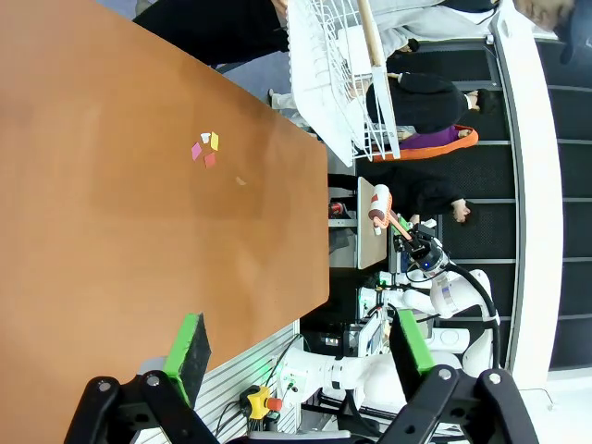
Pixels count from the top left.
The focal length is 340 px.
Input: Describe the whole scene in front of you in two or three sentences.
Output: The view is turned sideways and shows a large orange-brown tabletop with a few small, colourful pieces on it. Beyond its edge are a white wire basket, several people in mostly dark clothing and a white robot arm. Two dark gripper fingers with green pads reach in from the bottom of the view.
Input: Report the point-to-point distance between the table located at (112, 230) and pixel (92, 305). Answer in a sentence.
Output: From the table located at (112, 230) to pixel (92, 305) it is 4.0 inches.
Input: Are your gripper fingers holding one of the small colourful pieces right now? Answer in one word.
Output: No
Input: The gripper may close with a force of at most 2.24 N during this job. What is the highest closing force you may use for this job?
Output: At most 2.24 N
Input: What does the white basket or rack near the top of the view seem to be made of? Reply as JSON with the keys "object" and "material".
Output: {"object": "white basket or rack", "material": "wire, probably coated metal"}
